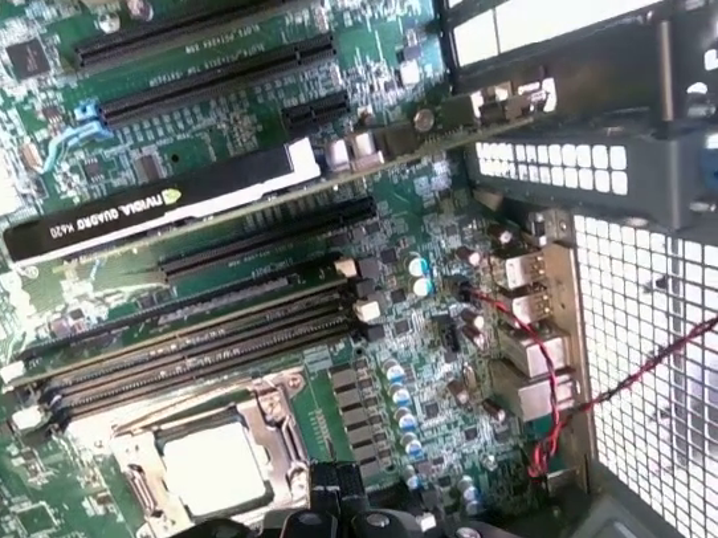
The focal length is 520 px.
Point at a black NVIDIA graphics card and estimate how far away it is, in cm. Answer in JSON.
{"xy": [162, 212], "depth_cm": 14.1}
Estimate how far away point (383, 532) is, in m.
0.10
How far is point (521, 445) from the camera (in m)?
0.27
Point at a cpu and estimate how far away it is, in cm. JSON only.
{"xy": [217, 471], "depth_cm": 24.3}
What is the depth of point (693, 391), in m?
0.16
